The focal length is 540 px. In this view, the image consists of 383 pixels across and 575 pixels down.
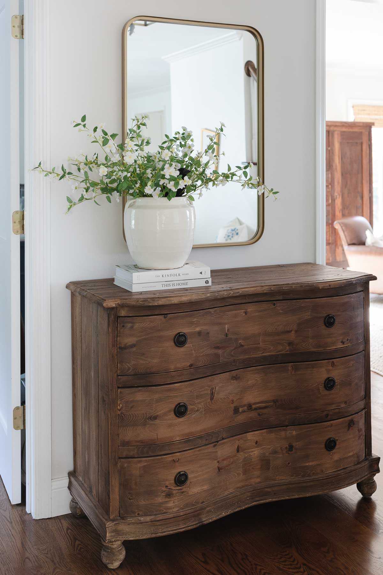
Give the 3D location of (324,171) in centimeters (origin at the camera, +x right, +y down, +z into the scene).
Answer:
(61, -53, 247)

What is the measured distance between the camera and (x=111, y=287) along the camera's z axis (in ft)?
6.04

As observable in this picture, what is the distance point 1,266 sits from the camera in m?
2.27

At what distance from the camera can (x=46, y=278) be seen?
1978 millimetres

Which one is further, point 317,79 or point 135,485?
point 317,79

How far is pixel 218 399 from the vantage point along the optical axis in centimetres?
179

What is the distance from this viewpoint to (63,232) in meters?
2.00

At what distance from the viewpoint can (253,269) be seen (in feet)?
7.45

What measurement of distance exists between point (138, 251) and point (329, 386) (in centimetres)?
86

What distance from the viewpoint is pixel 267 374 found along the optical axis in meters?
1.90

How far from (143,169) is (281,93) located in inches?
36.7

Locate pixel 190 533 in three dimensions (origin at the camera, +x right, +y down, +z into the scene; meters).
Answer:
(0.00, 0.88, 1.92)

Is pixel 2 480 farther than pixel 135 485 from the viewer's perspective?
Yes

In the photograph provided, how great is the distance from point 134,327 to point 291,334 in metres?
0.60

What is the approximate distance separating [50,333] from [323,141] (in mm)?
1458

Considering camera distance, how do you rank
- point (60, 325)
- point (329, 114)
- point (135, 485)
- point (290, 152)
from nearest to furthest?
point (135, 485)
point (60, 325)
point (290, 152)
point (329, 114)

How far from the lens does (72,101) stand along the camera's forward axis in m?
1.98

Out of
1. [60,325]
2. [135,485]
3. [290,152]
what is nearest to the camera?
[135,485]

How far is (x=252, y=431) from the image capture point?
6.20 feet

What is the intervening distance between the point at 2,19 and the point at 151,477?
1.81 m

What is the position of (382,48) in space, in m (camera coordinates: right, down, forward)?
(2.19, -2.75, 6.19)

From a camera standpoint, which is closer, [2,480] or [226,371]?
[226,371]

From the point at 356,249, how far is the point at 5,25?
4.59m
